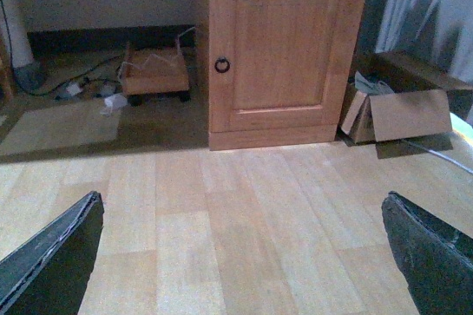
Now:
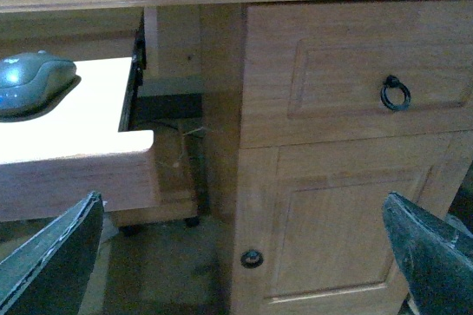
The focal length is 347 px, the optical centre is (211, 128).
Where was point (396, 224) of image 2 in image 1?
on the gripper
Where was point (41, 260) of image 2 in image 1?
on the gripper
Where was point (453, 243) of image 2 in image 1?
on the gripper
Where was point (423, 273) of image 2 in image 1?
on the gripper
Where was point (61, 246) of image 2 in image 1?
on the gripper
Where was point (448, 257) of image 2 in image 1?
on the gripper
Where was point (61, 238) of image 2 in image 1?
on the gripper
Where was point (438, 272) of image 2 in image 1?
on the gripper
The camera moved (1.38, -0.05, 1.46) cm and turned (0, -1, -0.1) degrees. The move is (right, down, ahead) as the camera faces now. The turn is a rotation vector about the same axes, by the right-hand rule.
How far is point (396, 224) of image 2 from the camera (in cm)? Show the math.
Match in image 1: it moves with the camera, so can't triangulate
Depth ~ 9.6 cm
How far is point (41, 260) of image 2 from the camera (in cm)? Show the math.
Match in image 1: it moves with the camera, so can't triangulate
Depth ~ 7.1 cm
